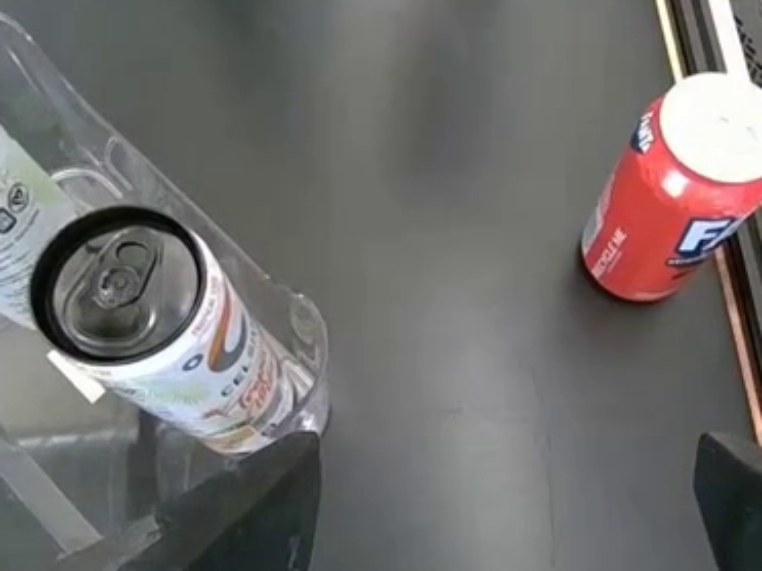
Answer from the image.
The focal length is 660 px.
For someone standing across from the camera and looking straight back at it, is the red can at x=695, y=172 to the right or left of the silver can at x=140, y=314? left
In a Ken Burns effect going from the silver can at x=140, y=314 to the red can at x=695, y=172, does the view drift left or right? right
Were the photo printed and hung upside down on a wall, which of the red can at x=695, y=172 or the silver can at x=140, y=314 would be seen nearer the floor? the red can
